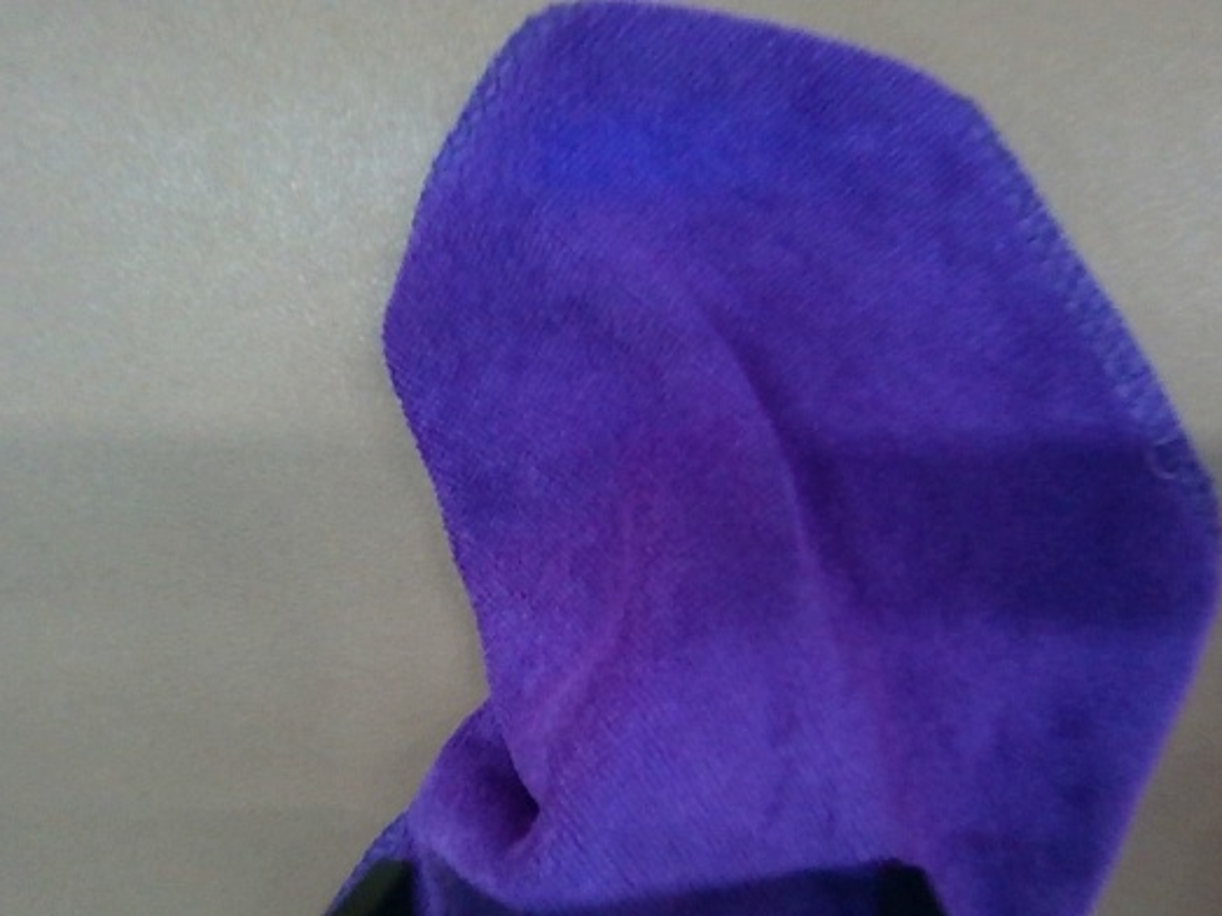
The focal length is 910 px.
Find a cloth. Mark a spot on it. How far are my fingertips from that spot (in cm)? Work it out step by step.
Where the fingertips would meet: pixel (656, 893), depth ≈ 16.4 cm
Cloth: pixel (828, 496), depth ≈ 14.6 cm
Forward = object depth - fingertip depth = 14.6 - 16.4 = -1.8 cm
Right of the fingertips ≈ 2.9 cm
Down from the fingertips ≈ -7.1 cm
Total distance = √(forward² + right² + down²) = √((-1.8)² + 2.9² + (-7.1)²) = 7.9 cm
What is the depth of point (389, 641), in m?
0.163
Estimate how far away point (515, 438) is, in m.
0.141
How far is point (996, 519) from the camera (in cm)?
14.9
